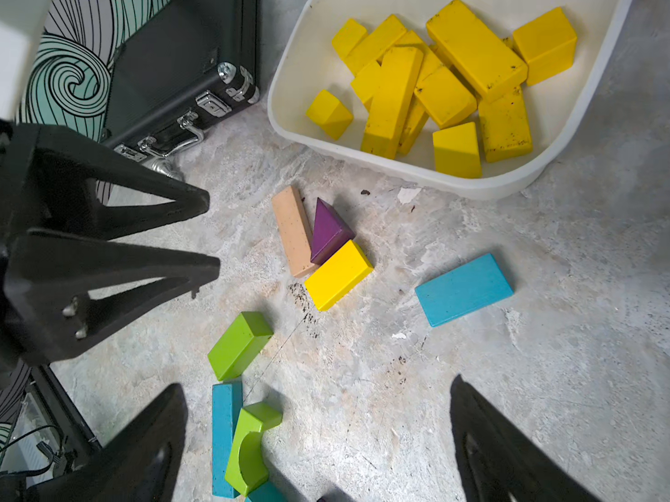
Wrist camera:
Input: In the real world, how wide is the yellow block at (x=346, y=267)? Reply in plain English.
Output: Something like 0.032 meters.
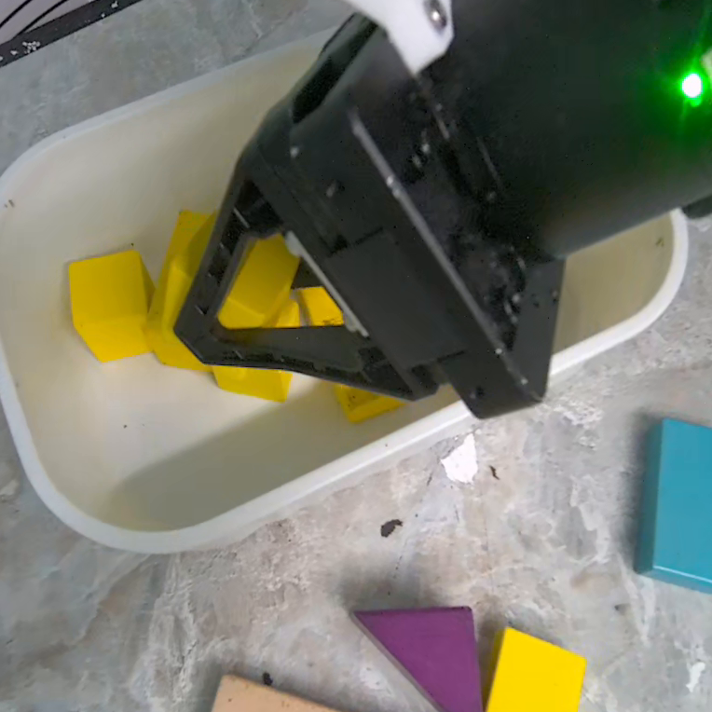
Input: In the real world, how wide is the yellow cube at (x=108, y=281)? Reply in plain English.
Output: Something like 0.032 meters.
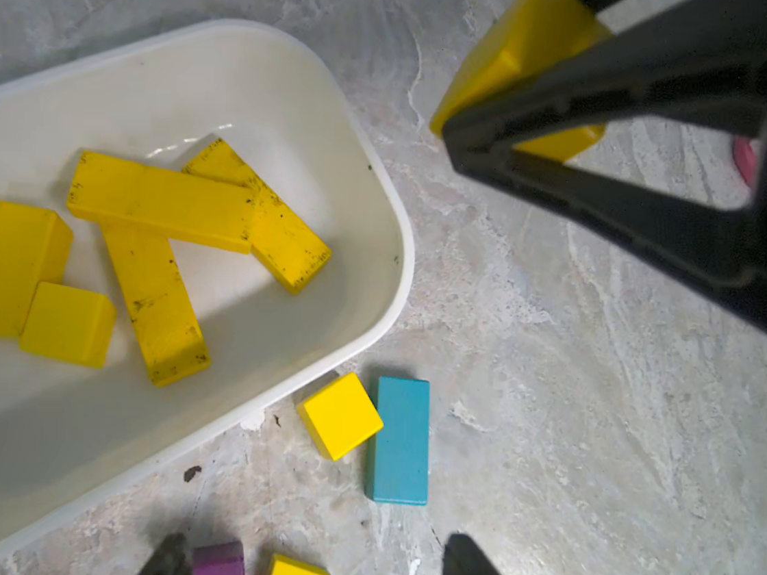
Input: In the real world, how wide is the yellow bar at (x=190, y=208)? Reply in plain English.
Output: Something like 0.032 meters.
